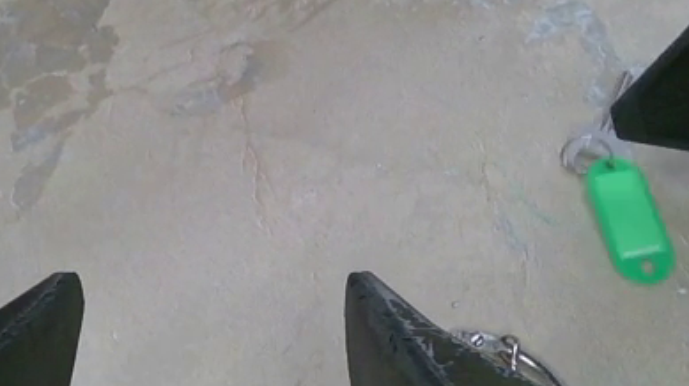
<question>What size is the green tag along its longest edge (inches)? Reply in plain English.</question>
<answer>Maybe 2 in.</answer>
